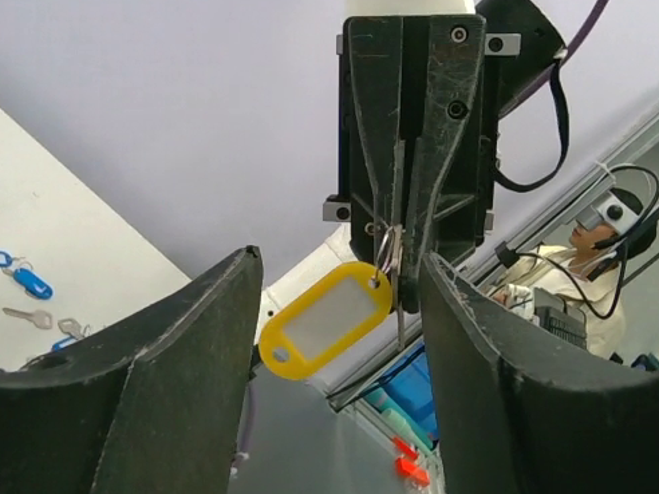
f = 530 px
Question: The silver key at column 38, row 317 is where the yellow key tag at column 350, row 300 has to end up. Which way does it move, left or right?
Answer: Left

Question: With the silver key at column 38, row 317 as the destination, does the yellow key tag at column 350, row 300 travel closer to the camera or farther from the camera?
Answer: Farther

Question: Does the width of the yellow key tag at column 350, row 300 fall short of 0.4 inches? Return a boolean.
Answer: False

